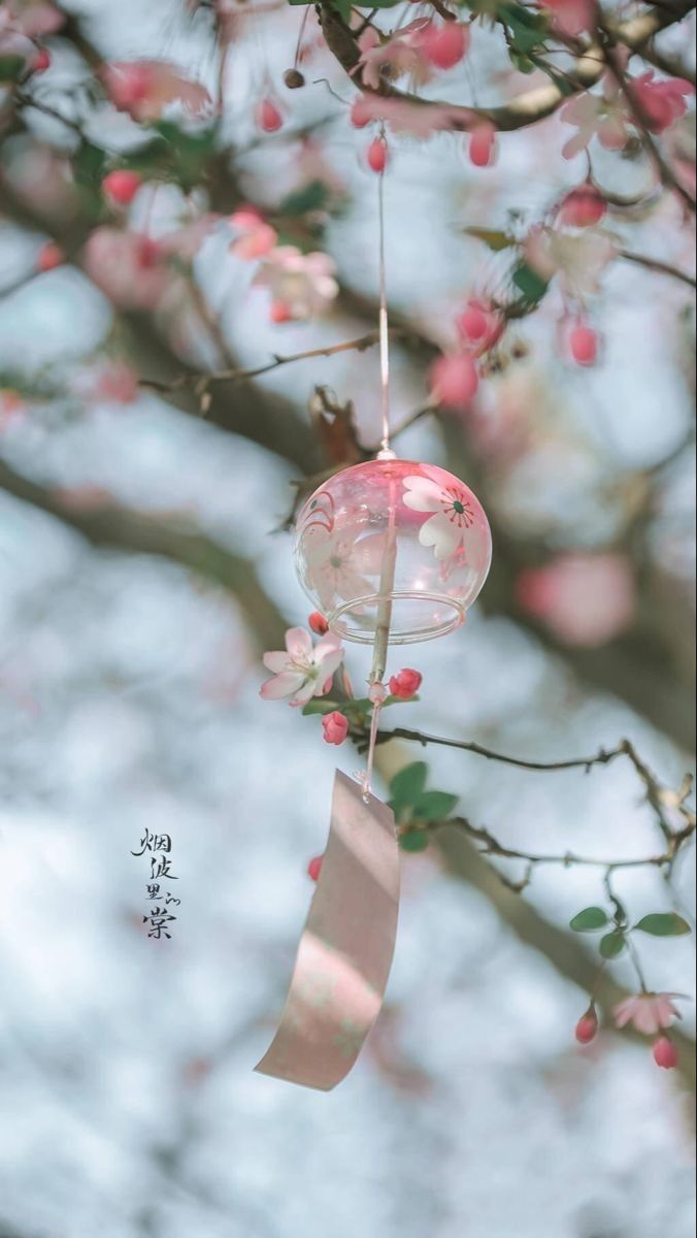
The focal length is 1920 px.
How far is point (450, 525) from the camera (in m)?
0.76
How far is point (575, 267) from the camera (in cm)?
107.2
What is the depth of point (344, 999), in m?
0.69
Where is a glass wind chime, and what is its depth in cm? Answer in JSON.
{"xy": [380, 600], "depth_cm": 75.6}
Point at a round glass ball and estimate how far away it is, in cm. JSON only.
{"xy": [392, 551], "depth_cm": 75.5}
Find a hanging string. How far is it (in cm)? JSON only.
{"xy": [392, 516], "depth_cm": 76.0}
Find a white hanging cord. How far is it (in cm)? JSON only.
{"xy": [383, 315], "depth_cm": 82.3}
